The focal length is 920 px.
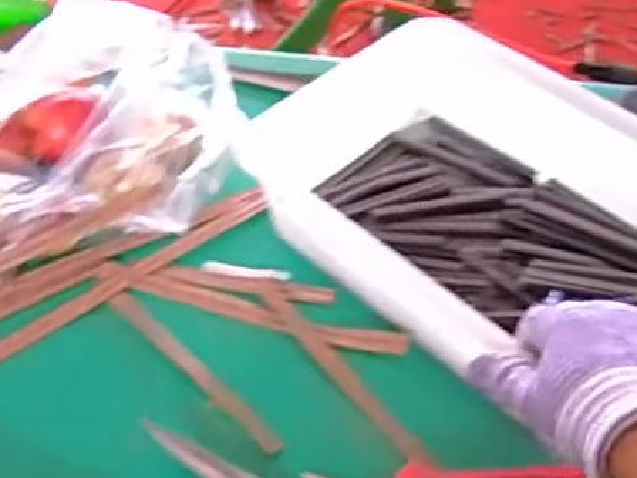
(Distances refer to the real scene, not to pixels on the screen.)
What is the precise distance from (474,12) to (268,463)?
4.111 ft

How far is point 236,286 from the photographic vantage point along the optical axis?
22.71 inches

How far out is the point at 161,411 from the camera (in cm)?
51.7

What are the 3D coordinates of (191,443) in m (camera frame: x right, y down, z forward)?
(-0.070, 0.111, 0.506)

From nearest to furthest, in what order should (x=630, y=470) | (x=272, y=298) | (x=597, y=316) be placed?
(x=630, y=470), (x=597, y=316), (x=272, y=298)

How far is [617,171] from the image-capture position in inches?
23.71

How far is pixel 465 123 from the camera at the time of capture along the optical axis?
666mm

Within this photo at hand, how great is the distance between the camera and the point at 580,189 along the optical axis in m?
0.624

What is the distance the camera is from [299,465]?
497 millimetres

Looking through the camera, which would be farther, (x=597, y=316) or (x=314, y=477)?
(x=314, y=477)

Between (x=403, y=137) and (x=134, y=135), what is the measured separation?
0.633 feet

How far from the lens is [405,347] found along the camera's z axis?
542 mm

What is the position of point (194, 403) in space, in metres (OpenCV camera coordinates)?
(-0.070, 0.093, 0.522)

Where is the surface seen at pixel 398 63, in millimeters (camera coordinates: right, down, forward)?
(56, -122, 637)

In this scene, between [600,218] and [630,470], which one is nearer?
[630,470]

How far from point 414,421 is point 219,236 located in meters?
0.174

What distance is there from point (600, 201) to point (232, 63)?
264 mm

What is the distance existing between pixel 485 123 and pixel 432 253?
0.117 metres

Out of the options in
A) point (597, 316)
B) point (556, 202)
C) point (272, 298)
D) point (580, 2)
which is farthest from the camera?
point (580, 2)

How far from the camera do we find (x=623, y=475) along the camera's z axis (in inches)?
14.53

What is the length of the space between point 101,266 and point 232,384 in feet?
0.391

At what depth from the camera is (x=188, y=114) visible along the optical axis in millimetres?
627

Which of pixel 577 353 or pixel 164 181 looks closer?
pixel 577 353
